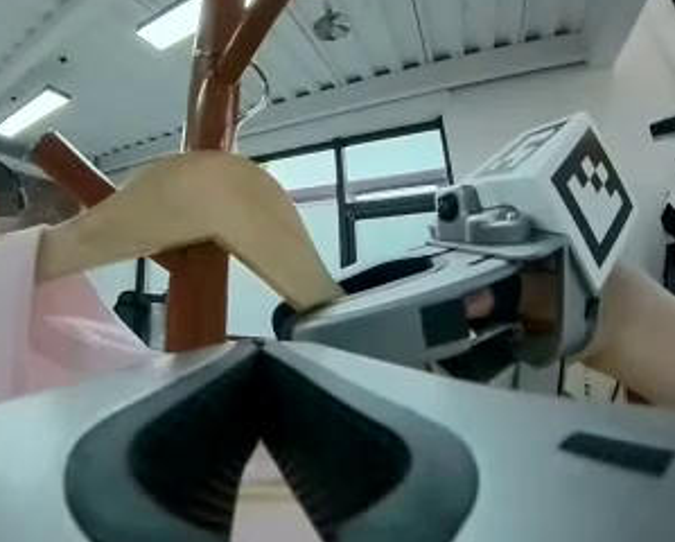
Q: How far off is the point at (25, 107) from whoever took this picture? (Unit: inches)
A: 67.4 in
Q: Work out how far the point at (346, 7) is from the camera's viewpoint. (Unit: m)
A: 1.755 m
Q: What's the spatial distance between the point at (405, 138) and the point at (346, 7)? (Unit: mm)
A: 1374 mm
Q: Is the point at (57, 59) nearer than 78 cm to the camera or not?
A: No
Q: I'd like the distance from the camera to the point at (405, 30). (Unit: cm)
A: 203.8 cm
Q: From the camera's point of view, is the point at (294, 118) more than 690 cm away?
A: No
